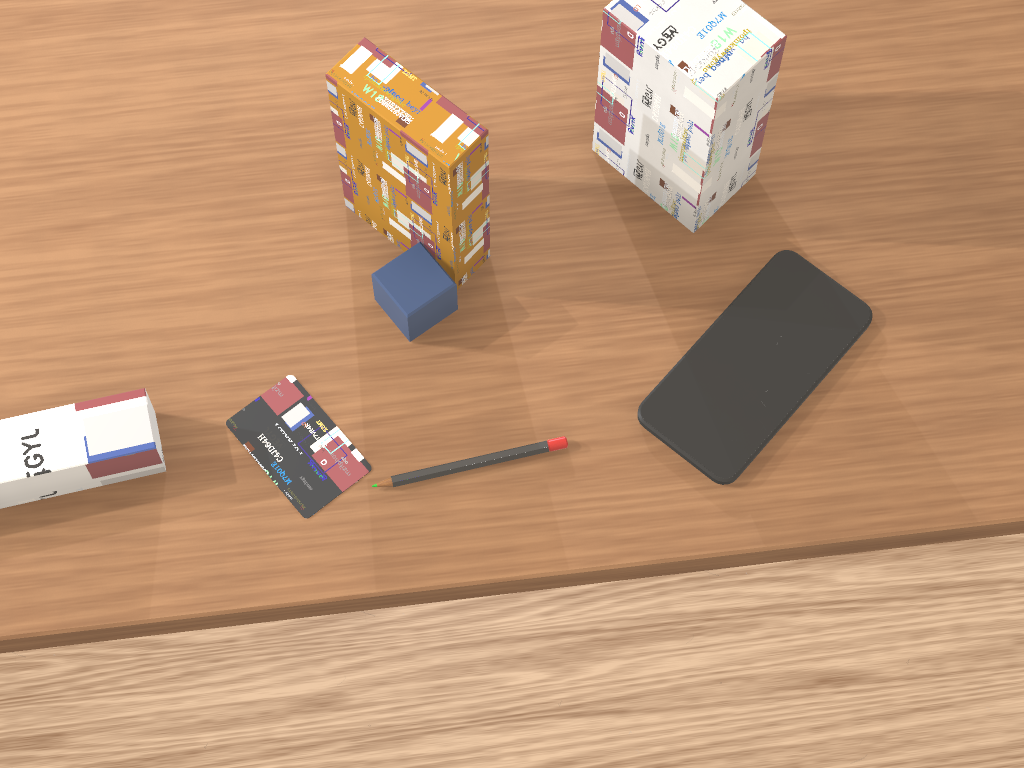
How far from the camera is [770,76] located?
1218 mm

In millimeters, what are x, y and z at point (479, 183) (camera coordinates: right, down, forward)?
(-20, -123, 1212)

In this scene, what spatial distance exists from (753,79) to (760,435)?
0.225 metres

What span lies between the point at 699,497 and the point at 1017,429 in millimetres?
210

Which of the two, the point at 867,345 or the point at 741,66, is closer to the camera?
the point at 741,66

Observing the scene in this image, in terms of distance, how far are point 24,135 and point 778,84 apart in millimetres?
518

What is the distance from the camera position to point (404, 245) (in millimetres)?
1308

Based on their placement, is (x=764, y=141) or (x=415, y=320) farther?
(x=764, y=141)

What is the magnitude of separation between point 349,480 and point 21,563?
0.209 metres

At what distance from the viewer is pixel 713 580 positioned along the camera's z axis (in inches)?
80.58

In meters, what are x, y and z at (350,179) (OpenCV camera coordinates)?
(-0.105, -0.133, 1.286)

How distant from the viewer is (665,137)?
4.115ft

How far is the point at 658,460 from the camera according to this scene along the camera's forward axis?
125.9 cm

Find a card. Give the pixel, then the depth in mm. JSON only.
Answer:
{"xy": [298, 446], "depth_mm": 1261}

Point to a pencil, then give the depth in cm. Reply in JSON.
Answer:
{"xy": [474, 462], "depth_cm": 125.0}

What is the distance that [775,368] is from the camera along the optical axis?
127.6 centimetres

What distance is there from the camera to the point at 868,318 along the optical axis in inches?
50.79

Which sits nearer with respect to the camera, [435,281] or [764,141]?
[435,281]

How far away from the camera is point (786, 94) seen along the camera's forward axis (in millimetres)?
1367
